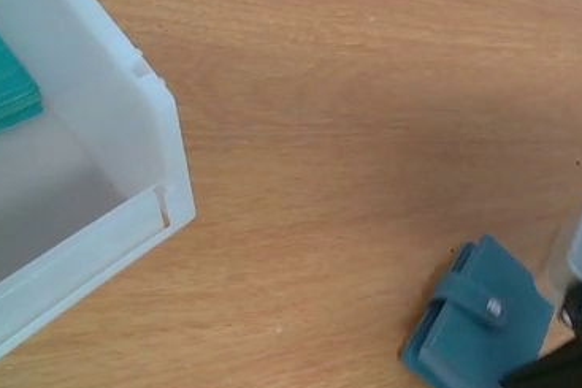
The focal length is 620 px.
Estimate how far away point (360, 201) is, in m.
0.378
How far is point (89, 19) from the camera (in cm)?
23.3
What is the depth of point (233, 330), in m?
0.313
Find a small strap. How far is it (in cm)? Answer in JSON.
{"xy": [455, 287], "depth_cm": 36.5}
